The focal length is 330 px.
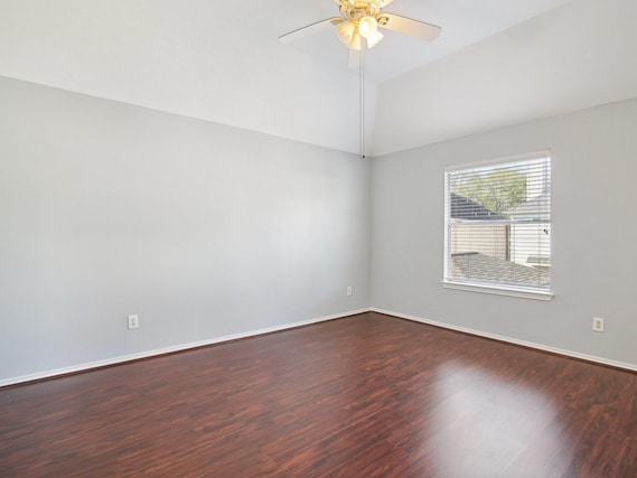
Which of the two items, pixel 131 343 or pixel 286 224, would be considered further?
pixel 286 224

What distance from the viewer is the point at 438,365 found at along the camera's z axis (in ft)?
9.92

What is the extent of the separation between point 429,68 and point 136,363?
4154 mm

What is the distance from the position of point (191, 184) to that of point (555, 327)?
398 centimetres

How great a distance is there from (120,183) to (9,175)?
742 mm

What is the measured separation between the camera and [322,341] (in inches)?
146

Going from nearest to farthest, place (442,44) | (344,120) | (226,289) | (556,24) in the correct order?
(556,24), (442,44), (226,289), (344,120)

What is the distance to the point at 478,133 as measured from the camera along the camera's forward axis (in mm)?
3894

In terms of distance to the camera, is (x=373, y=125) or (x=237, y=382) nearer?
(x=237, y=382)

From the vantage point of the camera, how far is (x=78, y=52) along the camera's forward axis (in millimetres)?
2623

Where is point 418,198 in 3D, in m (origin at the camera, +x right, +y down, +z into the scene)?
(1.37, -0.55, 4.54)

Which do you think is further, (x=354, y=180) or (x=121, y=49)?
(x=354, y=180)

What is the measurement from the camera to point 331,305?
4701 mm

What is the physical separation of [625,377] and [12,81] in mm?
5474

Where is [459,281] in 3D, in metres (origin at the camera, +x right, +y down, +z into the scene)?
(1.79, 0.54, 4.18)

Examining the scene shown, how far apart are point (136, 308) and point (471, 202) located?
389 centimetres

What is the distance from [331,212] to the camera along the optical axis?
468 centimetres

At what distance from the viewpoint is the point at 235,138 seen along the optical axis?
3.74m

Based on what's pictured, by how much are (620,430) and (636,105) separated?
2.64m

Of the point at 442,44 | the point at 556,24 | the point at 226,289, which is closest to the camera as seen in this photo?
the point at 556,24

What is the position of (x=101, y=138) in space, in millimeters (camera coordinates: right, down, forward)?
(-1923, -892, 2953)

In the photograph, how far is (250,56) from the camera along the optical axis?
10.3 feet

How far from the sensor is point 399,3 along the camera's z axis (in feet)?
8.35
